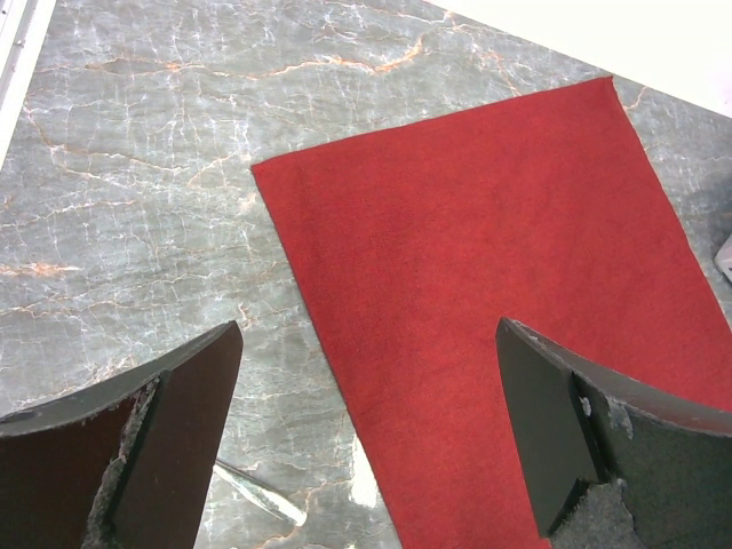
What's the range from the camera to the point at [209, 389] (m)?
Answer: Approximately 0.122 meters.
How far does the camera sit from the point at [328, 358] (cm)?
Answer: Approximately 39.8 centimeters.
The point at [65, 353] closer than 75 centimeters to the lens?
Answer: Yes.
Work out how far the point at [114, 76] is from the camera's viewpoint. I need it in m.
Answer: Approximately 0.390 meters.
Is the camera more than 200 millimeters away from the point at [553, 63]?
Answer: Yes.
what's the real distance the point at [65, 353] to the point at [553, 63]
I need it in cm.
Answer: Approximately 61.4 centimeters.
